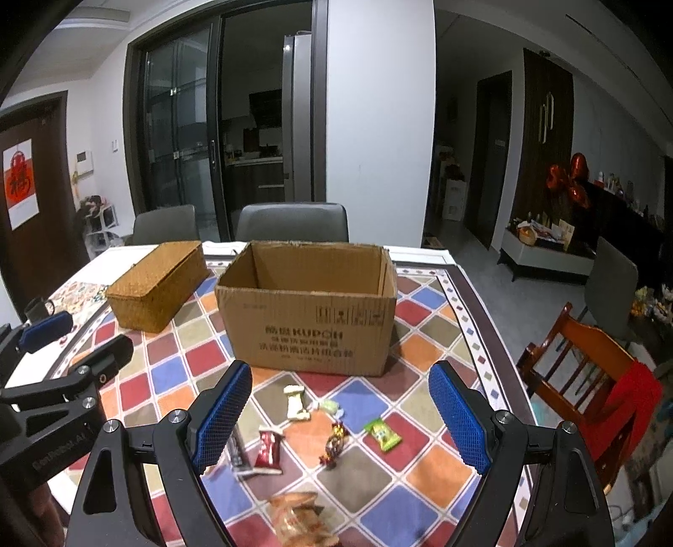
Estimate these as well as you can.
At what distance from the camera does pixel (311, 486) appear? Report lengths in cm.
23.7 centimetres
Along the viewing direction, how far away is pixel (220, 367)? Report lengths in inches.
15.1 inches
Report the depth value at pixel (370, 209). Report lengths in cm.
146.6 centimetres
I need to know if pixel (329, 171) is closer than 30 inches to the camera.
Nope
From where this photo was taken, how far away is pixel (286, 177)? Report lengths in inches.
64.1 inches
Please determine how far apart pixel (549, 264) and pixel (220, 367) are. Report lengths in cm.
265.2 centimetres
